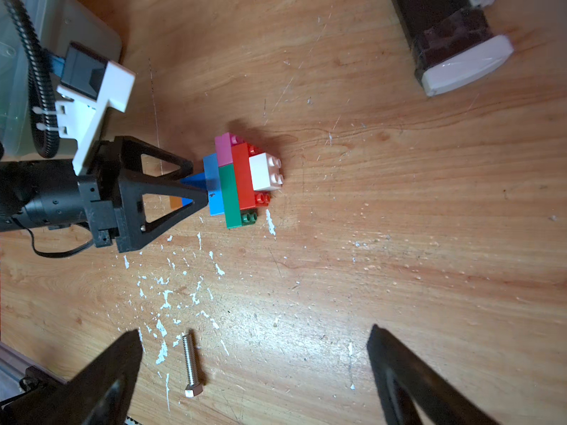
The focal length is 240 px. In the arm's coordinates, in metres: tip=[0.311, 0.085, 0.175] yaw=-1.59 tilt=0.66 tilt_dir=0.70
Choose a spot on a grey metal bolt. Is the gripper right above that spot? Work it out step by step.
Grey metal bolt: pixel (191, 363)
Going straight down, the gripper lands at: (329, 264)
Offset right in the image: about -0.167 m
Offset up in the image: about -0.133 m
Image right, in the arm's axes = (cos(yaw), sin(yaw)) = (cos(-1.59), sin(-1.59)) = (-0.019, -1.000)
Image up, in the arm's axes = (-sin(yaw), cos(yaw)) = (1.000, -0.019)
Move = offset right * image right + offset up * image up = -0.167 * (-0.019, -1.000) + (-0.133) * (1.000, -0.019) = (-0.130, 0.170) m
New position = tip + move = (0.311, 0.085) + (-0.130, 0.170) = (0.181, 0.255) m
Distance to move = sqrt((-0.130)^2 + 0.170^2) = 0.214 m
Lined up (within 0.02 m)? 0.214 >= 0.02, so no
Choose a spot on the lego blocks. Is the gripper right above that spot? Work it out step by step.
Lego blocks: pixel (237, 179)
Going straight down, the gripper lands at: (329, 264)
Offset right in the image: about -0.085 m
Offset up in the image: about 0.079 m
Image right, in the arm's axes = (cos(yaw), sin(yaw)) = (cos(-1.59), sin(-1.59)) = (-0.019, -1.000)
Image up, in the arm's axes = (-sin(yaw), cos(yaw)) = (1.000, -0.019)
Move = offset right * image right + offset up * image up = -0.085 * (-0.019, -1.000) + 0.079 * (1.000, -0.019) = (0.081, 0.083) m
New position = tip + move = (0.311, 0.085) + (0.081, 0.083) = (0.392, 0.168) m
Distance to move = sqrt(0.081^2 + 0.083^2) = 0.116 m
Lined up (within 0.02 m)? 0.116 >= 0.02, so no
